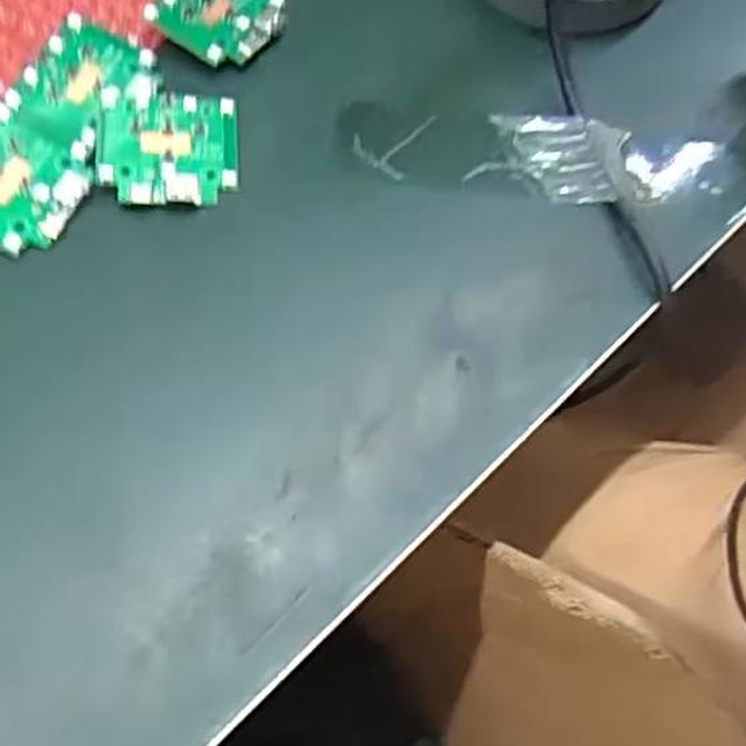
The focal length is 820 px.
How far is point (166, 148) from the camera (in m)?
0.350
